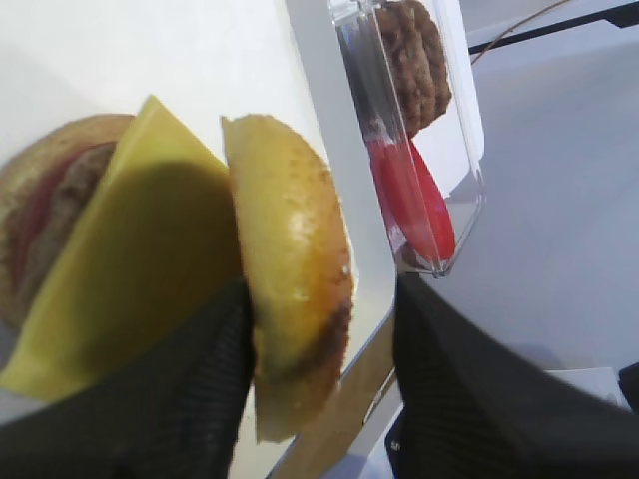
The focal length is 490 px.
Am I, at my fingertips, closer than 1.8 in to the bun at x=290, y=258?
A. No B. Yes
B
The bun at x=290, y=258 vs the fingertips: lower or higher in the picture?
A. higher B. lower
A
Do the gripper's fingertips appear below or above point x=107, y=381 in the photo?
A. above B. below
A
